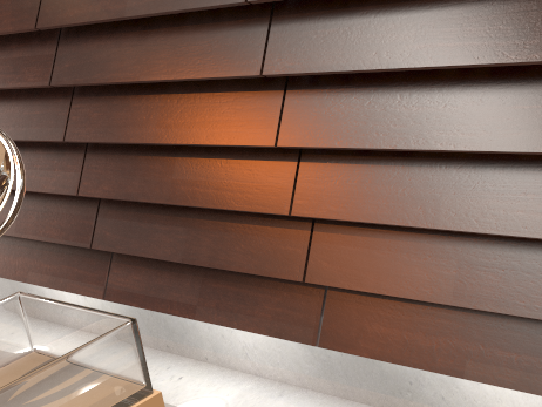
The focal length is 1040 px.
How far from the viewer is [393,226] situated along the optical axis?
2623 mm

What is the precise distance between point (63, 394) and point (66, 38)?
204 centimetres

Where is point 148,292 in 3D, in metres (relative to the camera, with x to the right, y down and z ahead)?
(-0.40, 0.29, 3.38)

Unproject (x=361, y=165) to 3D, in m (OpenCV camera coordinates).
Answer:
(0.22, -0.09, 2.60)

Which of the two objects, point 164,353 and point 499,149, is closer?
point 499,149

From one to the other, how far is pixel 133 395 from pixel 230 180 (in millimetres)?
1402

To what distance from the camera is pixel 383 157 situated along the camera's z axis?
8.41ft

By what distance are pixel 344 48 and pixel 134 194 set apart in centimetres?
103

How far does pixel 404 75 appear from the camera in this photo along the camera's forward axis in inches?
96.1

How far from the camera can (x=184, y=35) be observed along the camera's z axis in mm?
2888

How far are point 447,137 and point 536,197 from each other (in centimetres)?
23

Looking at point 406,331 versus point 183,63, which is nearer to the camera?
point 406,331

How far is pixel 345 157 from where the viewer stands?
8.68ft

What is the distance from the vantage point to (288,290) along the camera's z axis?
2.96 m

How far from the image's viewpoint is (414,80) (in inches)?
95.1

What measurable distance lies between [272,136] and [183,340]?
1.15 m

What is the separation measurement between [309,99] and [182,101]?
50cm

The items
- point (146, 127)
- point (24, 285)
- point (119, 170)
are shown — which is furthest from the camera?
point (24, 285)

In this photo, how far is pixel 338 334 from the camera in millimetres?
2803

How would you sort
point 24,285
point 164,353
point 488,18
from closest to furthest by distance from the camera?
point 488,18
point 164,353
point 24,285

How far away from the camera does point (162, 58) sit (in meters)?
2.94

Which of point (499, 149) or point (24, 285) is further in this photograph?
point (24, 285)

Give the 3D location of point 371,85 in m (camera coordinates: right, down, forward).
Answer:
(0.24, -0.28, 2.51)
